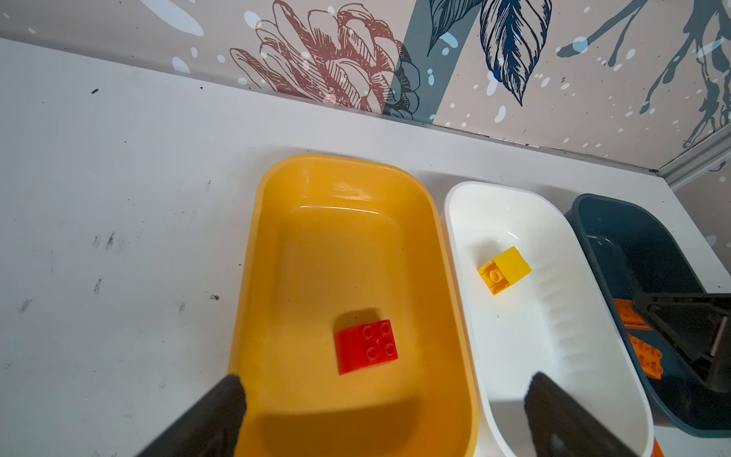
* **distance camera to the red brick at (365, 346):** 24.5cm.
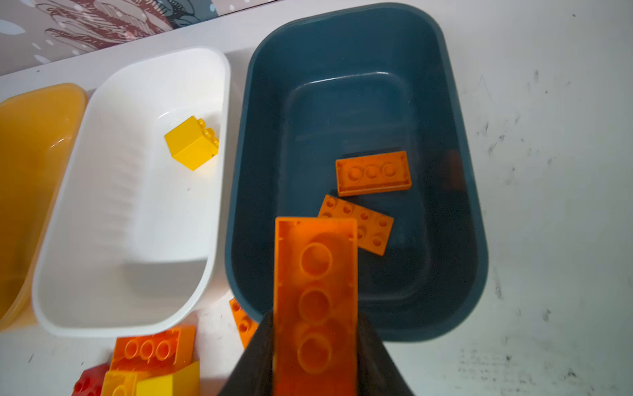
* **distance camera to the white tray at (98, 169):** 22.9cm.
